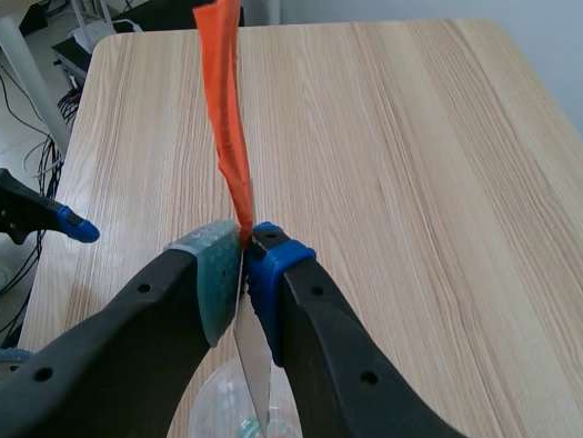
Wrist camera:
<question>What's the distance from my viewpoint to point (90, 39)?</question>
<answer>Point (90, 39) appears at a camera distance of 100.7 cm.</answer>
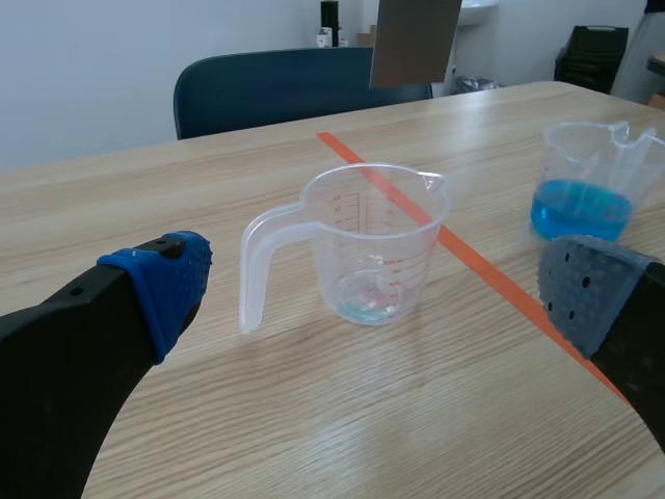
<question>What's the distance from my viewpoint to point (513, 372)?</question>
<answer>Point (513, 372) appears at a camera distance of 25.4 cm.</answer>
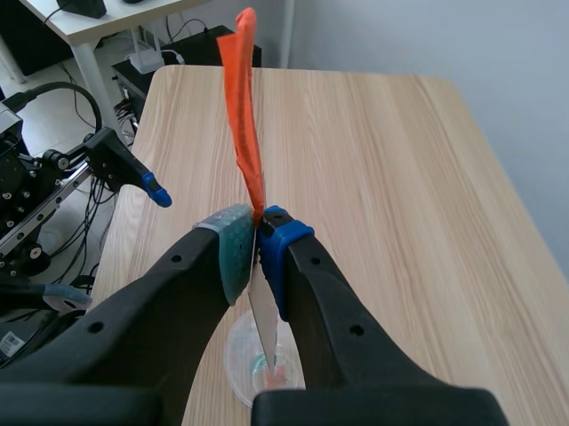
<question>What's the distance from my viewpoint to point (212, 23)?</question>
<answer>Point (212, 23) appears at a camera distance of 129.3 cm.</answer>
